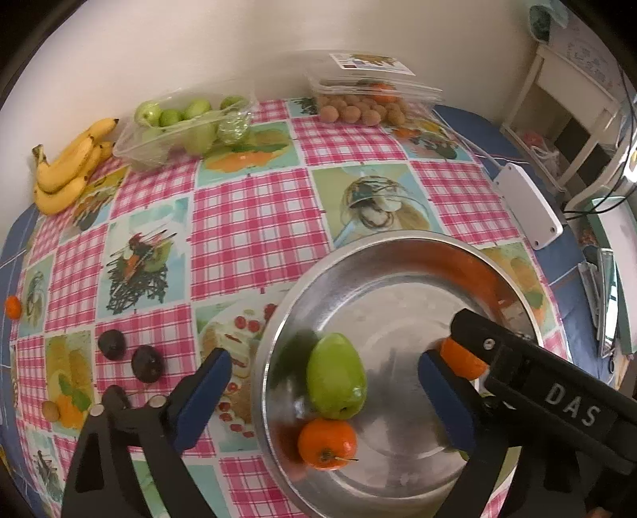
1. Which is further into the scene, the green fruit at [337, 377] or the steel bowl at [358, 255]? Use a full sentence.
When the green fruit at [337, 377] and the steel bowl at [358, 255] are compared by camera distance, the farther is the steel bowl.
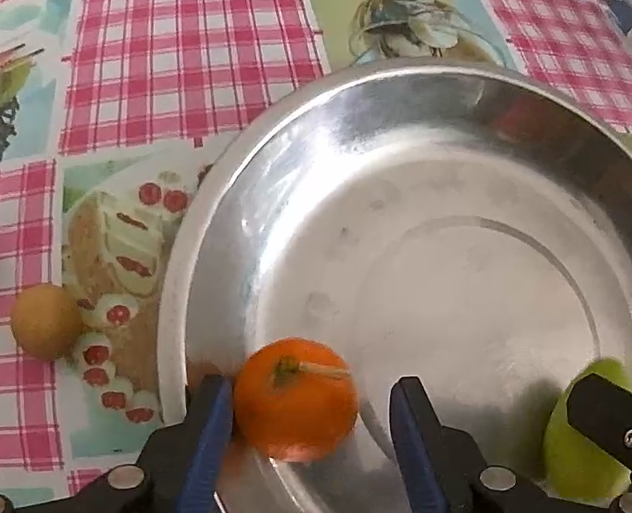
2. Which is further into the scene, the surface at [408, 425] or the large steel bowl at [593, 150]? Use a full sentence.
When the surface at [408, 425] and the large steel bowl at [593, 150] are compared by camera distance, the farther is the large steel bowl at [593, 150].
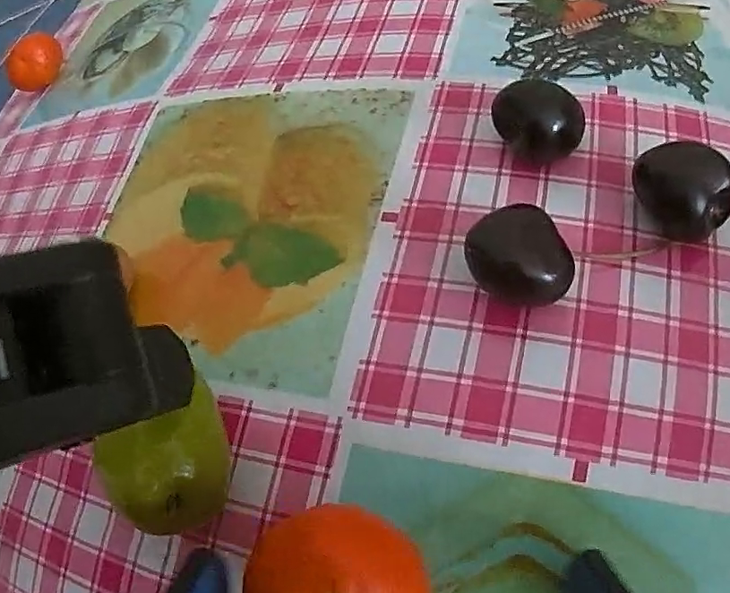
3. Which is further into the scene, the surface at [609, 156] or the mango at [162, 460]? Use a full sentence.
When the surface at [609, 156] and the mango at [162, 460] are compared by camera distance, the farther is the surface at [609, 156].
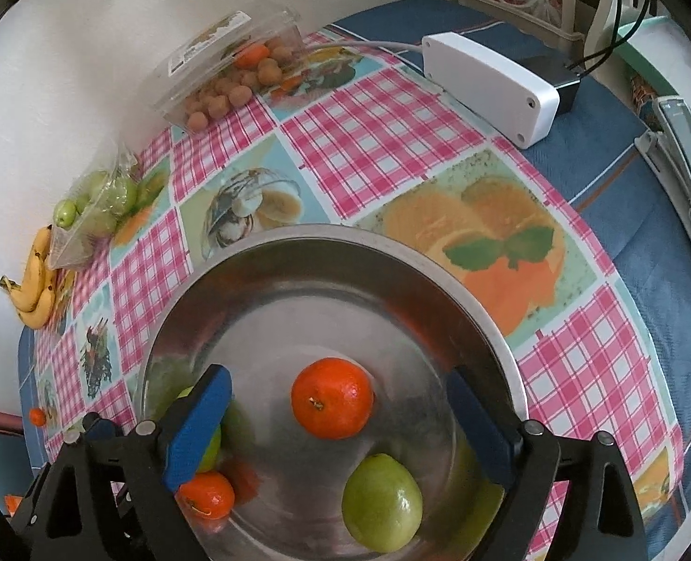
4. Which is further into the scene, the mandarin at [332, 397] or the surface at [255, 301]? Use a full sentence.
When the mandarin at [332, 397] and the surface at [255, 301] are compared by camera distance, the farther is the surface at [255, 301].
